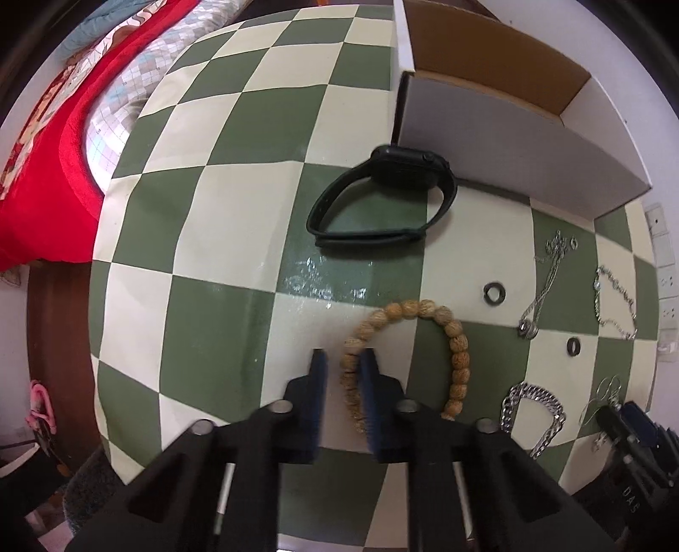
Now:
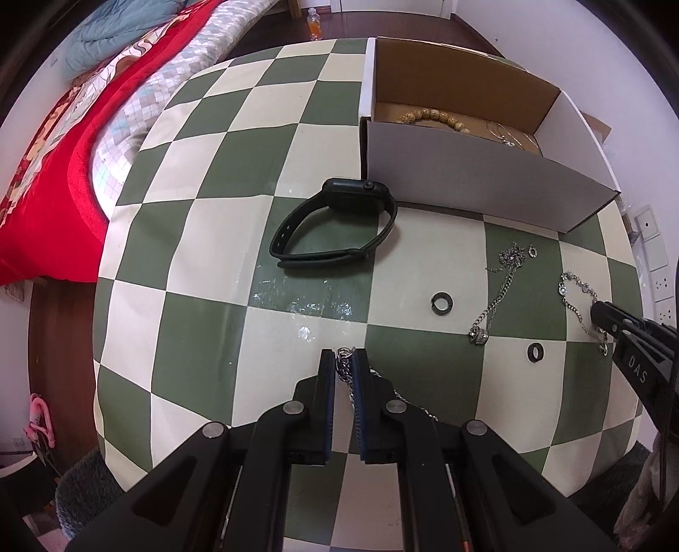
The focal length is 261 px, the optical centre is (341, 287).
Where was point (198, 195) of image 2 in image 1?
[210, 162]
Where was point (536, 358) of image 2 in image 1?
[573, 352]
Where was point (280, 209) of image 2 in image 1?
[312, 179]
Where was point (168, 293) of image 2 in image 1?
[175, 277]
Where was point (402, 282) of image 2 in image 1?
[454, 268]
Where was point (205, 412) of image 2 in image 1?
[226, 416]
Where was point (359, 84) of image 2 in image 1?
[388, 48]
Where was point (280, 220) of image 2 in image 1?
[316, 192]
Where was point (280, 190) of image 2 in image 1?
[311, 156]
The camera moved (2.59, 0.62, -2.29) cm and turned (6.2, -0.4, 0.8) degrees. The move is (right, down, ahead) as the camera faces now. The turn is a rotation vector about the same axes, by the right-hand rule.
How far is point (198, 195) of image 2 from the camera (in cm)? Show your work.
Match in image 1: (210, 162)
Lens distortion: too large to triangulate
Depth ≈ 18.7 cm
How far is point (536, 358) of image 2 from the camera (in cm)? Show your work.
Match in image 1: (573, 352)
Lens distortion: too large to triangulate
Depth ≈ 13.7 cm
